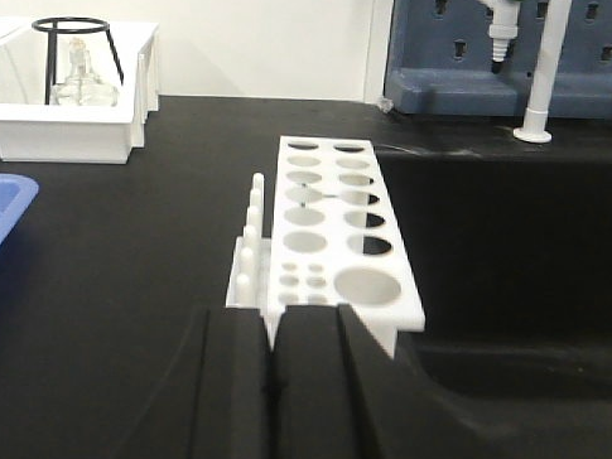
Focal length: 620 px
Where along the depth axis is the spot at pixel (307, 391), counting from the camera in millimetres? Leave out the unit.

94

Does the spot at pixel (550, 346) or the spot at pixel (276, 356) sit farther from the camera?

spot at pixel (550, 346)

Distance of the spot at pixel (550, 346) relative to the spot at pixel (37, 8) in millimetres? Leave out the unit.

796

